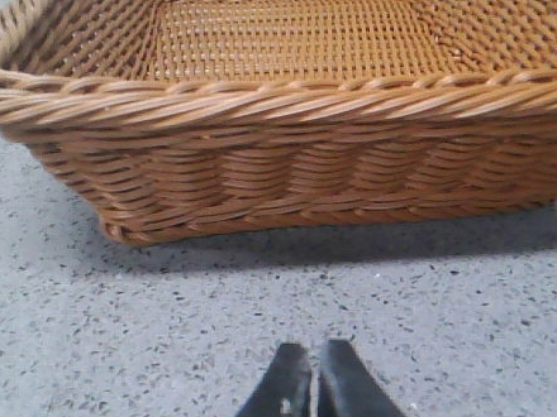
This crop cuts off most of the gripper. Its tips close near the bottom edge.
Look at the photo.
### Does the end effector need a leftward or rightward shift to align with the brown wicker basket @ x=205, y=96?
left

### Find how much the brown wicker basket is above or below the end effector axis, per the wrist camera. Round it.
up 0.05 metres

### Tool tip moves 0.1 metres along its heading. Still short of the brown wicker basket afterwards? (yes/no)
no

